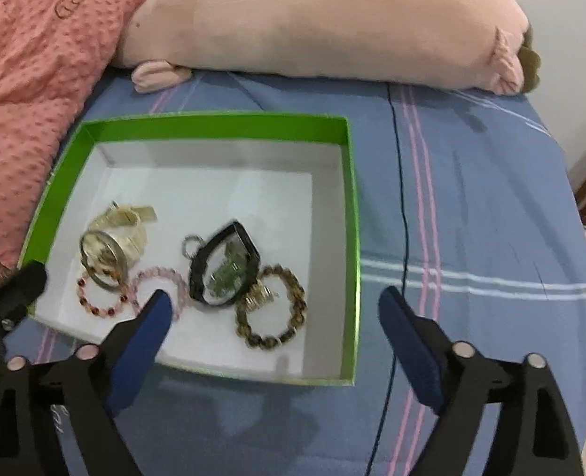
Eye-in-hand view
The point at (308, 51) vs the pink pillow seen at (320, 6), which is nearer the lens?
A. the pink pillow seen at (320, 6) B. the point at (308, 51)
A
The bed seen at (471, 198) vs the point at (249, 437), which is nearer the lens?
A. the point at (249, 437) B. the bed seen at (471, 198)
A
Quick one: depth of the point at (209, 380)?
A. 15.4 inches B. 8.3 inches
B
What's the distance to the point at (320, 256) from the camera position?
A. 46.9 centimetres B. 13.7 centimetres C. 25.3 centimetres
C
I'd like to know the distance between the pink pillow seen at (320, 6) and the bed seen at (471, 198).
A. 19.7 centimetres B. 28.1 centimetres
B
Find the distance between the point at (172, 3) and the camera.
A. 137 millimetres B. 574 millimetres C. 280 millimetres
C
